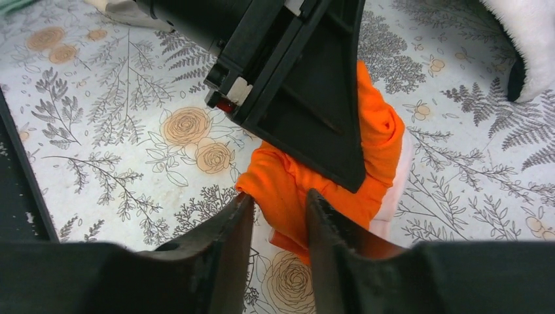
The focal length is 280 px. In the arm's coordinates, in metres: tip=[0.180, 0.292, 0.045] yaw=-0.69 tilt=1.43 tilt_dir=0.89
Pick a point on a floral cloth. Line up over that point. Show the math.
Floral cloth: at (139, 155)
Going straight down, the gripper lands at: (278, 195)
Error right in the picture ≈ -0.111 m
Error up in the picture ≈ 0.055 m
Picture right, in the arm's axes = (cos(yaw), sin(yaw)) = (cos(-0.69), sin(-0.69)) = (0.771, -0.637)
Picture up, in the arm's axes = (-sin(yaw), cos(yaw)) = (0.637, 0.771)
Move = error right * picture right + error up * picture up = -0.111 * (0.771, -0.637) + 0.055 * (0.637, 0.771) = (-0.051, 0.113) m
New position = tip + move = (0.180, 0.292) + (-0.051, 0.113) = (0.129, 0.405) m
Length of the move = sqrt((-0.051)^2 + 0.113^2) = 0.124 m
Lined up before the move (within 0.02 m)? 0.124 >= 0.02, so no
